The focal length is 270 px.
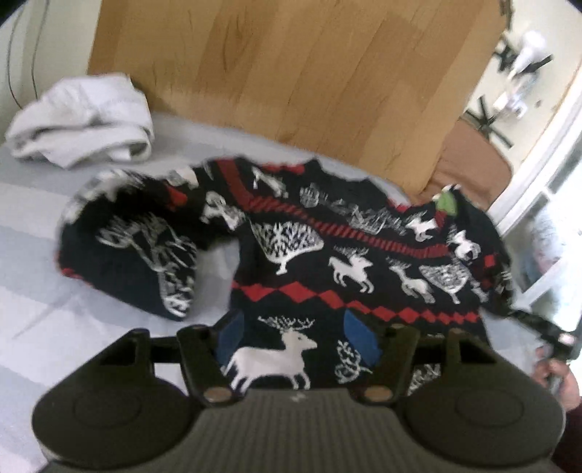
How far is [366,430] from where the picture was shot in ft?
0.153

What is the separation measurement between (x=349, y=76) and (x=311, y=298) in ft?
1.359

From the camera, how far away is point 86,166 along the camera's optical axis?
0.231 metres

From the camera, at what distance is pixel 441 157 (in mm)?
555

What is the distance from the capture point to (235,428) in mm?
47

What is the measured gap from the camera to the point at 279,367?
0.581ft

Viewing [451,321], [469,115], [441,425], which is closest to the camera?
[441,425]

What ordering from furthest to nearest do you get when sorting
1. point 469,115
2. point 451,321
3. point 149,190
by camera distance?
point 469,115
point 451,321
point 149,190

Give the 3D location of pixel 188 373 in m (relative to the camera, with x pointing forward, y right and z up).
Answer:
(0.066, -0.030, -0.034)

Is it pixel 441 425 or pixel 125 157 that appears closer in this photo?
pixel 441 425

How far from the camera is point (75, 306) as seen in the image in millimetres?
142

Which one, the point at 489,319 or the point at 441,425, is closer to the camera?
the point at 441,425

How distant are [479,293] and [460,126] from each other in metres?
0.386

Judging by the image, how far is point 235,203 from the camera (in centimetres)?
27.1

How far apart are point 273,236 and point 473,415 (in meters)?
0.239

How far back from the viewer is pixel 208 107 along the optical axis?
42.8 cm

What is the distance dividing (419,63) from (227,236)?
488 mm

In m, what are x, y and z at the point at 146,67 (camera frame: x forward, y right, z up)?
(0.344, -0.266, 0.321)

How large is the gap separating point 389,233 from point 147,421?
0.372 meters

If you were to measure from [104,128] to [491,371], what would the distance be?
0.375m

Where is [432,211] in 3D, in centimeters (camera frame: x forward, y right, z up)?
(46.0, 25.4, 7.2)

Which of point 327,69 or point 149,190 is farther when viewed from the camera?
point 327,69

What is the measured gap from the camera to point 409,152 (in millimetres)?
545
